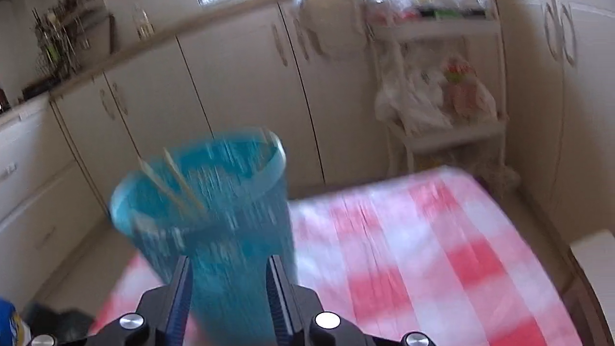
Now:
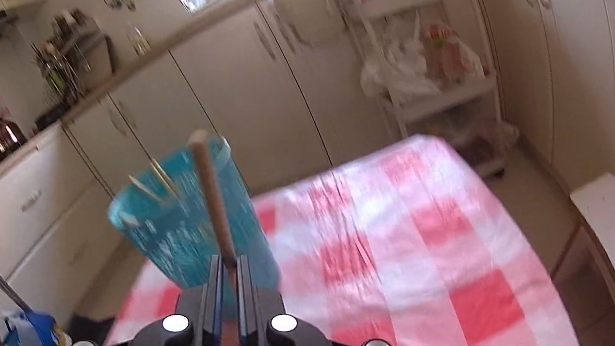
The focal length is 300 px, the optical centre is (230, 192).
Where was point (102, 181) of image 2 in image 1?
[81, 164]
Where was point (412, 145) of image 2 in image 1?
[441, 177]
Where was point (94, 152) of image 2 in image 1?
[78, 132]
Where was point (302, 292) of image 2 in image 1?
hidden
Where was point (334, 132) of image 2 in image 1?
[333, 150]
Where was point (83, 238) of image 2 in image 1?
[53, 221]
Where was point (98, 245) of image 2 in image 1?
[67, 230]
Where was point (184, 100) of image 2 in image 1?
[182, 92]
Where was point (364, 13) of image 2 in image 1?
[395, 34]
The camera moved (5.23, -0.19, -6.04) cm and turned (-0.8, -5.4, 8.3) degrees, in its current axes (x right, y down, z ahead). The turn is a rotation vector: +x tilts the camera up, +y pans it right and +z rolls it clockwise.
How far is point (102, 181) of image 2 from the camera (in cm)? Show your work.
Match in image 1: (81, 164)
Lens distortion: too large to triangulate
Depth ≈ 152.5 cm
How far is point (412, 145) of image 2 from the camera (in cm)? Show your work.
Match in image 1: (441, 177)
Lens distortion: too large to triangulate
Depth ≈ 37.1 cm
